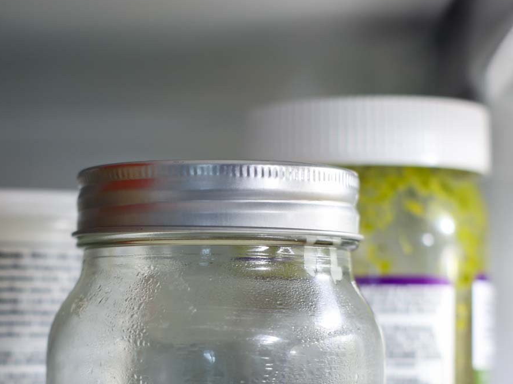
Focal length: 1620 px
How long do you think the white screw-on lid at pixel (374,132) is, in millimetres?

I'd put the white screw-on lid at pixel (374,132) at 70 mm.

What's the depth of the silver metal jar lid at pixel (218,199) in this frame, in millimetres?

Somewhere near 402 mm.

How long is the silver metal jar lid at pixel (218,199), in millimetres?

Best guess, 69 mm.

